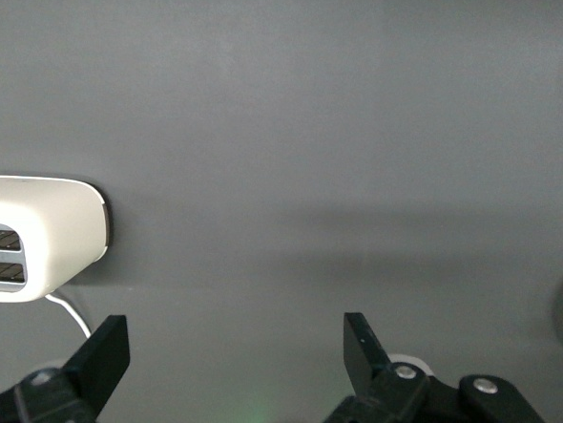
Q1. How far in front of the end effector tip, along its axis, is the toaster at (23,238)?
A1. 26.1 cm.

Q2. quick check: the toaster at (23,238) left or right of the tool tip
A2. Left, as far as I can tell.

